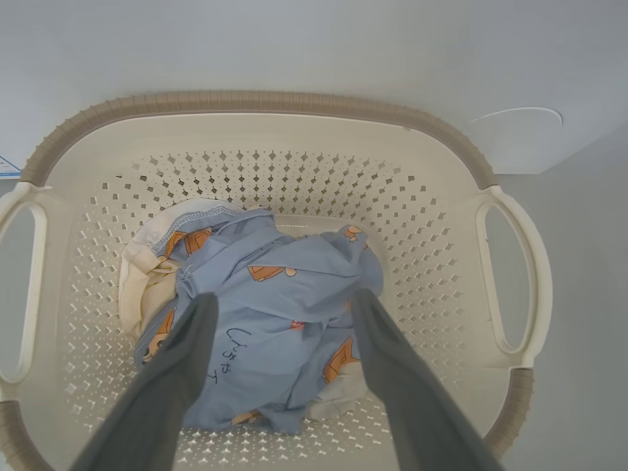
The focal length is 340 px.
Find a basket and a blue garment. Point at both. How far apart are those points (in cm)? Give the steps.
Basket: at (338, 160), depth ≈ 25.8 cm
Blue garment: at (283, 278), depth ≈ 23.7 cm
Gap in the image plane ≈ 9.7 cm
Depth gap = 25.8 − 23.7 = 2.1 cm
Distance = √(gap in the image plane² + depth gap²) = √(9.7² + 2.1²) = 9.9 cm
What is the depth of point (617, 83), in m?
0.22
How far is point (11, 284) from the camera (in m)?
0.30
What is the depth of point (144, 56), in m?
0.17
